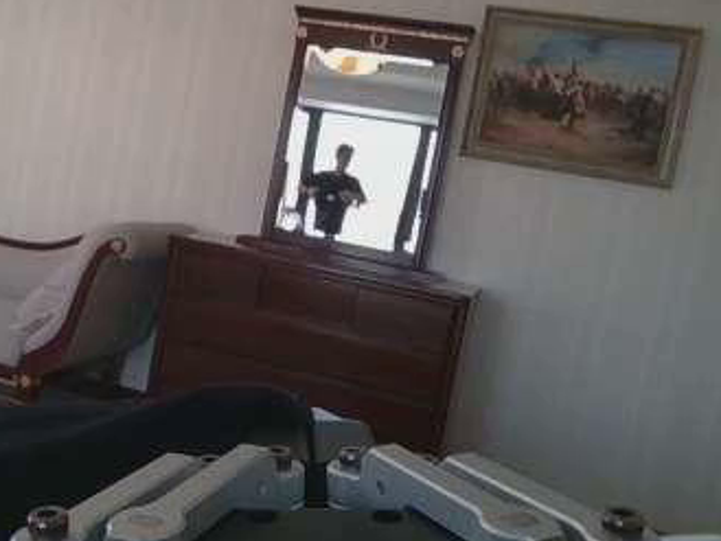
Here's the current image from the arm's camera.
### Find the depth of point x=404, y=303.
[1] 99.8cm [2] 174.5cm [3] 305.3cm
3

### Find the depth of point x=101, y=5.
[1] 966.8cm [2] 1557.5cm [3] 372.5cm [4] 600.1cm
3

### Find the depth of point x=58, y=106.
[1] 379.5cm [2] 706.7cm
1

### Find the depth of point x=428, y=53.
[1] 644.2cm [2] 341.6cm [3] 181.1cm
2

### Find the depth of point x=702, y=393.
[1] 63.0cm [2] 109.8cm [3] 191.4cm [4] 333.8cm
4

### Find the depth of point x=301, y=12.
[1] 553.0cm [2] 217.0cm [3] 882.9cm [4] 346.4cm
4

